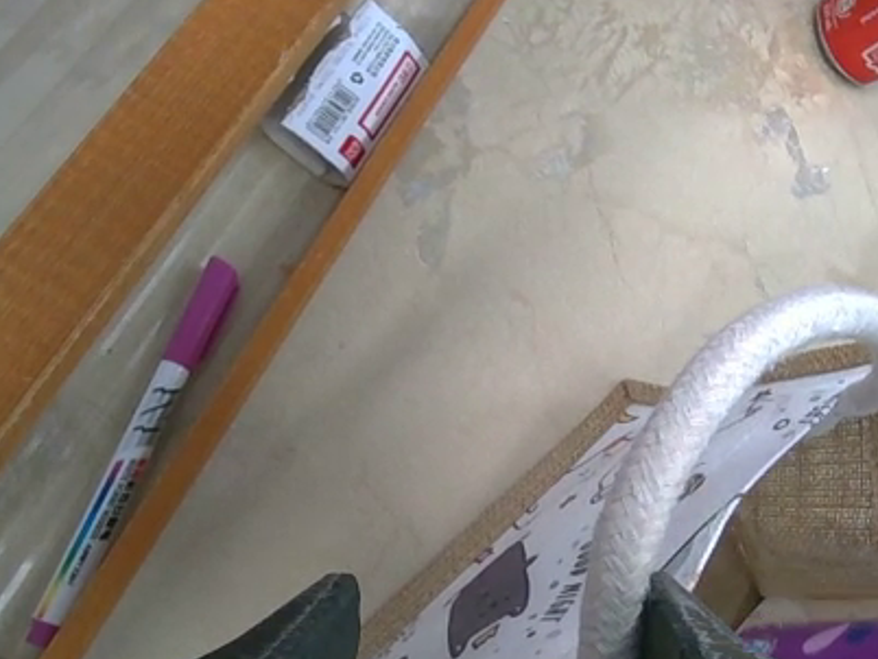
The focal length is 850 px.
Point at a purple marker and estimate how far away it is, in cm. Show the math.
Location: (127, 454)
Endpoints: (37, 648), (228, 265)
Size in the image = sqrt((228 - 37)**2 + (648 - 265)**2) = 428 px
Real size ~ 14.1 cm
Depth = focal length * real size / size in the image = 850 * 14.1 / 428 = 28.0 cm
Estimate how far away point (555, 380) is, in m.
0.38
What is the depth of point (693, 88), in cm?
45.1
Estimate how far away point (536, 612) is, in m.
0.25
